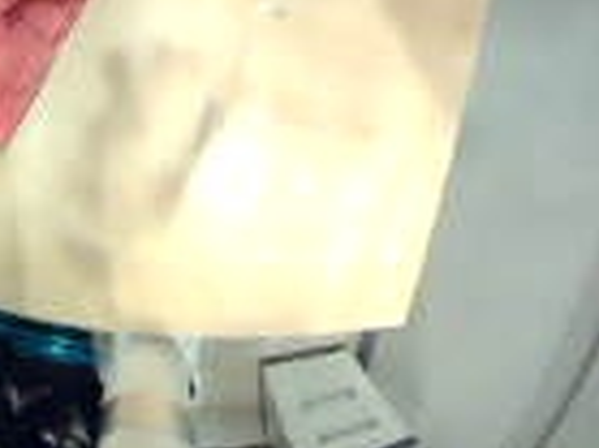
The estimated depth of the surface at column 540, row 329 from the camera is 26 inches.
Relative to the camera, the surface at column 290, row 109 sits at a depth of 12 inches.
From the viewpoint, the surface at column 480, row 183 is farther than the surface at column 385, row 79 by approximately 20 inches.
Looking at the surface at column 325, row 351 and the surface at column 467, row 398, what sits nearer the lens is the surface at column 467, row 398.
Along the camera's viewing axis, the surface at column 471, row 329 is 34 inches out.
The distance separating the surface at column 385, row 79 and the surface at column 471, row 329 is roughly 33 inches.
